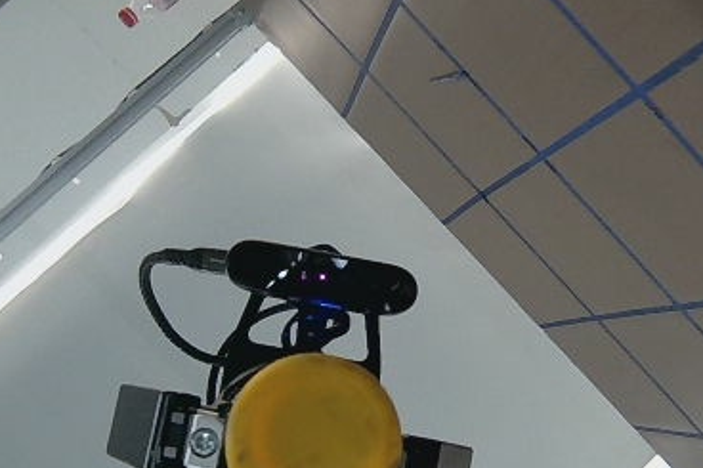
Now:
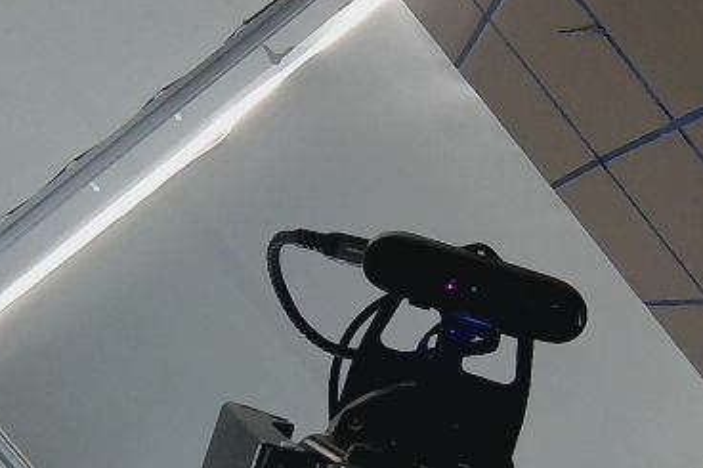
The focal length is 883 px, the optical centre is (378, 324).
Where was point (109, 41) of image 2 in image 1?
[5, 112]
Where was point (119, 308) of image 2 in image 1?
[32, 377]
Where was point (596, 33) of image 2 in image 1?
[462, 78]
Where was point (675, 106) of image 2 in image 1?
[538, 139]
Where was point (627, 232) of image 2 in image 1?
[515, 260]
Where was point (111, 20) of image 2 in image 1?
[6, 92]
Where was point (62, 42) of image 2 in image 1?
out of view
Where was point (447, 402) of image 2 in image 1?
moved
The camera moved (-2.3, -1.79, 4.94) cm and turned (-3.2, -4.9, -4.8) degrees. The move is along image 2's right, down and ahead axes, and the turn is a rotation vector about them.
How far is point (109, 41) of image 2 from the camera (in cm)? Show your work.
Match in image 1: (5, 112)
Lens distortion: small
With the camera's turn undone = (5, 112) rotated by (3.2, 4.9, 4.8) degrees = (106, 39)
Shift in x = 106 − 109 = -3 px, too small to triangulate
Estimated depth ≈ 252.2 cm
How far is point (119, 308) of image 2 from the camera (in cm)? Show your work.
Match in image 1: (32, 377)
Lens distortion: small
With the camera's turn undone = (32, 377) rotated by (3.2, 4.9, 4.8) degrees = (116, 302)
Shift in y = 302 − 308 = -6 px, too small to triangulate
Estimated depth ≈ 238.7 cm
